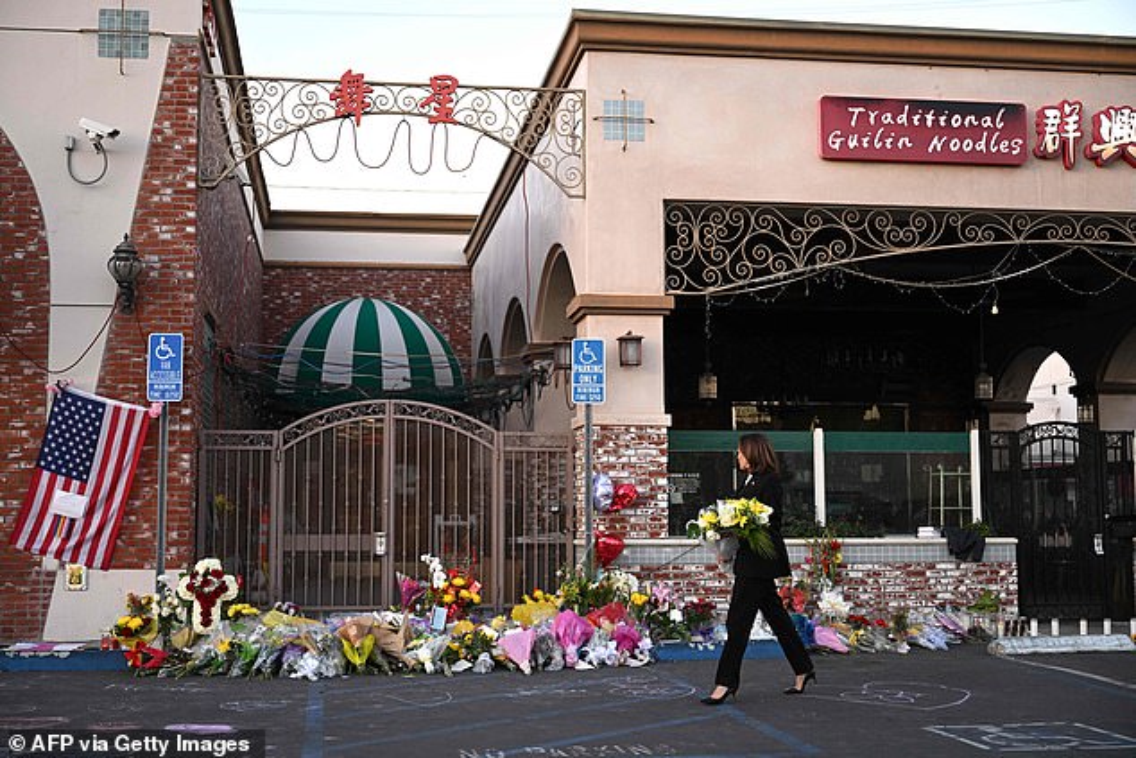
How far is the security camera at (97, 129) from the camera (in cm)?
1262.5
